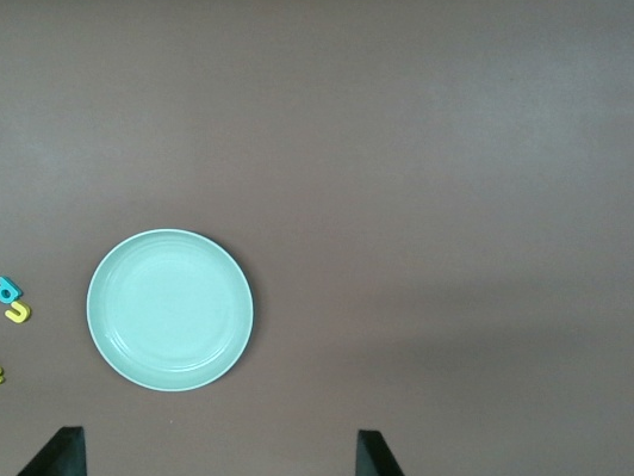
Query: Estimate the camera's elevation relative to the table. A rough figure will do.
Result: 56 cm
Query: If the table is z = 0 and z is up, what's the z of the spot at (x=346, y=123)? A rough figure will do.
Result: 0 cm
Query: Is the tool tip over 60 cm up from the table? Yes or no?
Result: no
